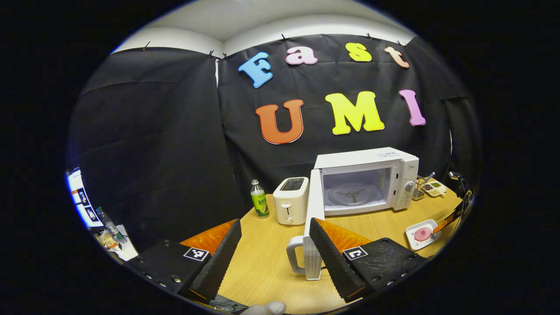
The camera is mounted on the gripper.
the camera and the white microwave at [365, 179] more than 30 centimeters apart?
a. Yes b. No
a.
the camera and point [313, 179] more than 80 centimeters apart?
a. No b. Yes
a.
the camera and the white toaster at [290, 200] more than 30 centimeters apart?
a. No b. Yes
b.
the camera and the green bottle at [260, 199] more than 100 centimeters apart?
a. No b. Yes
a.
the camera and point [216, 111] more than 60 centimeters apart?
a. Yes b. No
a.
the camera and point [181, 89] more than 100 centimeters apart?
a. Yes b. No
b.
